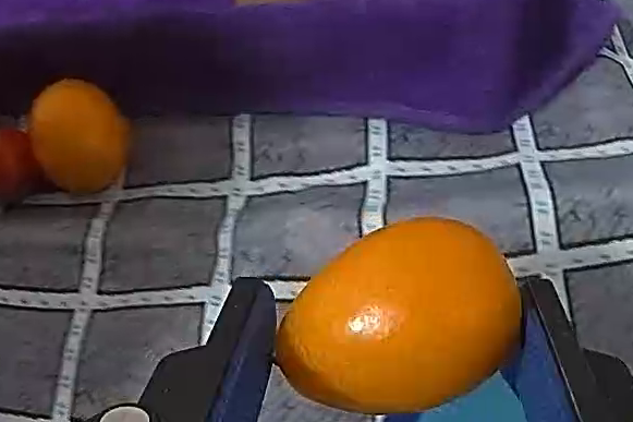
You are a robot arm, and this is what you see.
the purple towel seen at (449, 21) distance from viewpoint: 18 centimetres
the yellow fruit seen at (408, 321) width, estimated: 4 centimetres
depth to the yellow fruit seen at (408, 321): 10 centimetres
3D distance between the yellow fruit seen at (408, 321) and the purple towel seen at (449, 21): 10 centimetres
